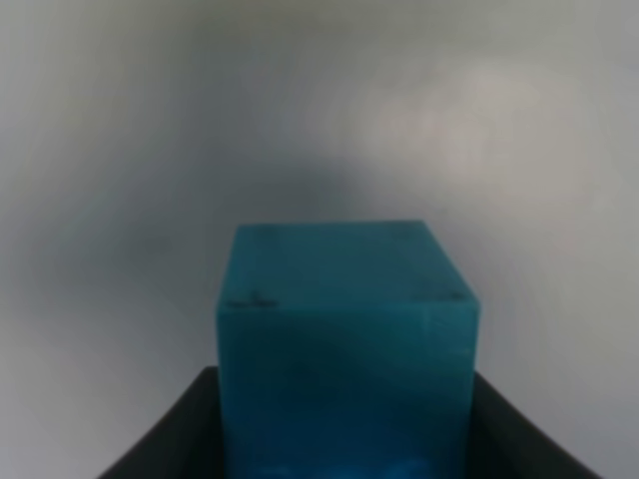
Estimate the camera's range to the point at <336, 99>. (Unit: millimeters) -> 206 mm
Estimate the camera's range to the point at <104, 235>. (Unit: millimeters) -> 224 mm
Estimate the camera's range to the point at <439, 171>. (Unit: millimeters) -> 209 mm
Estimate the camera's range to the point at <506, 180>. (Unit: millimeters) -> 209 mm
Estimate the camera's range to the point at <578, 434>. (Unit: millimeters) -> 231 mm
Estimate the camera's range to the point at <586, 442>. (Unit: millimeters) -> 232 mm
